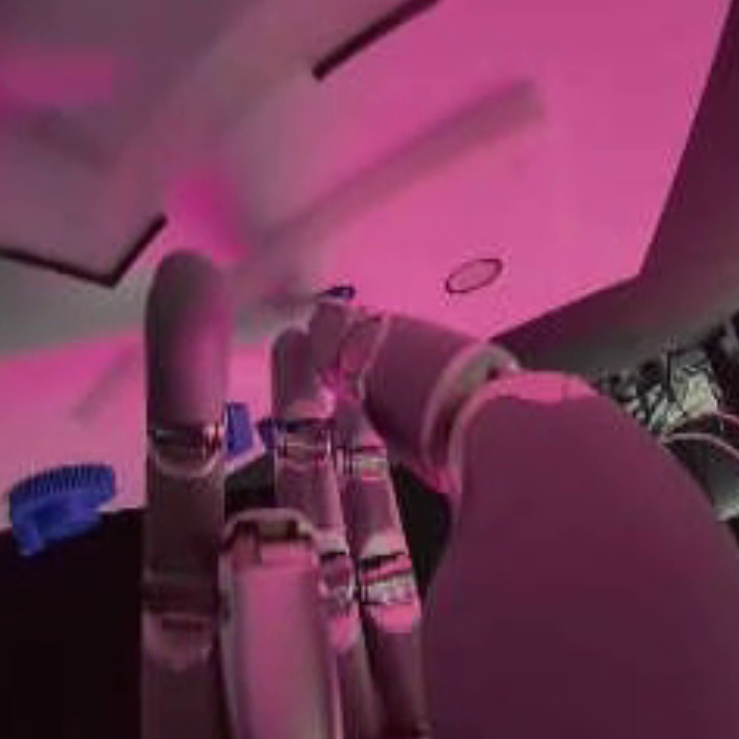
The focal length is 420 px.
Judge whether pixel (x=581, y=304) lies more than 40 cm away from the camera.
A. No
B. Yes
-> A.
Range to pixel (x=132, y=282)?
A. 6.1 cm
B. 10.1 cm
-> B.
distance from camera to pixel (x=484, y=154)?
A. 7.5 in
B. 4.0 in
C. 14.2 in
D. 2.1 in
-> B.
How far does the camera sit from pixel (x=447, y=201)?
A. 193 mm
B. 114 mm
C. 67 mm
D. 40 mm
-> B.
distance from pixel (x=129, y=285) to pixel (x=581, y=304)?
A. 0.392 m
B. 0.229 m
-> B.
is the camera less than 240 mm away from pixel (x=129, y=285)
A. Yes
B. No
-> A.
